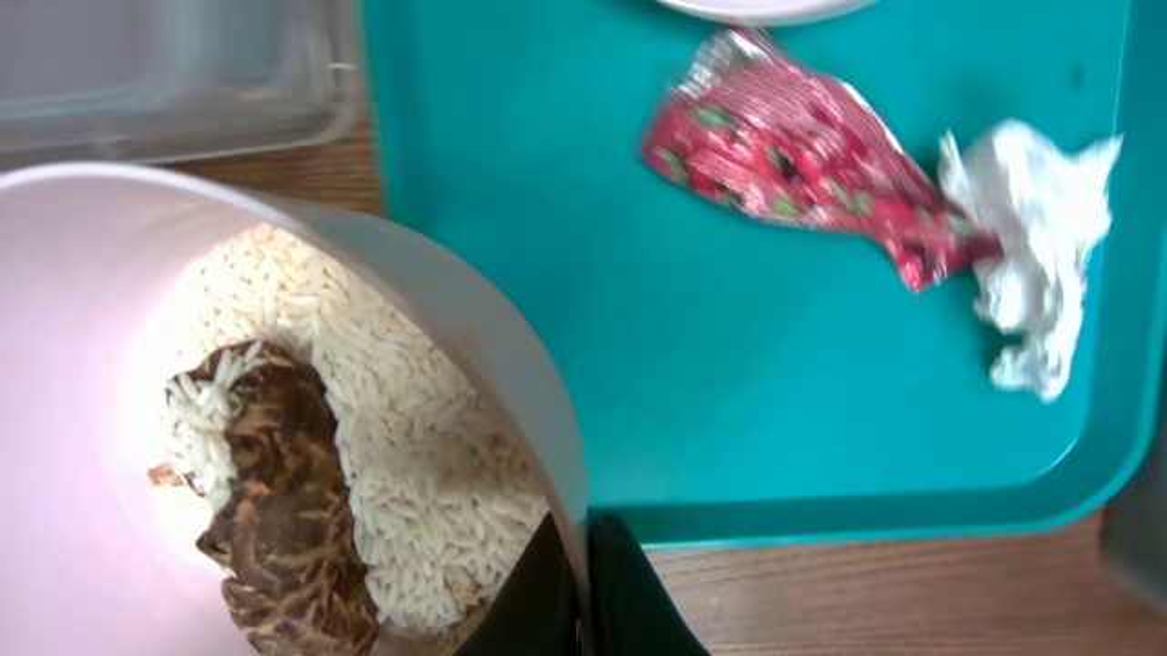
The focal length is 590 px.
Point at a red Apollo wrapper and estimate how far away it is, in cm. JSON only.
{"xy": [772, 139], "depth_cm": 21.0}
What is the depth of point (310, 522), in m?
0.11
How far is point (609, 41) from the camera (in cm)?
23.1
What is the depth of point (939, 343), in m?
0.25
